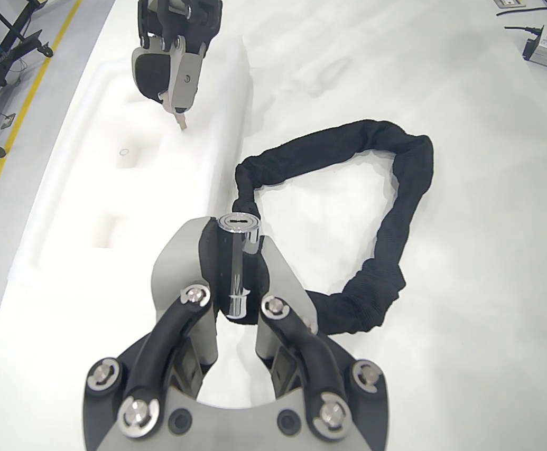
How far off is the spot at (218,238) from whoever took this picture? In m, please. Roughly 0.108 m.
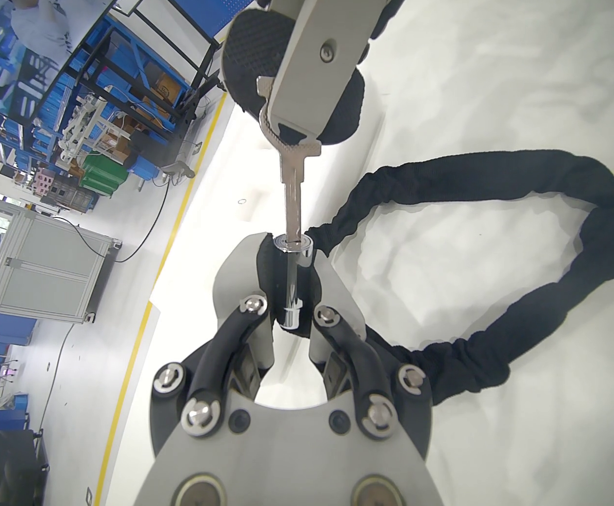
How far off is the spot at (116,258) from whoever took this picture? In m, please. Roughly 2.496 m.
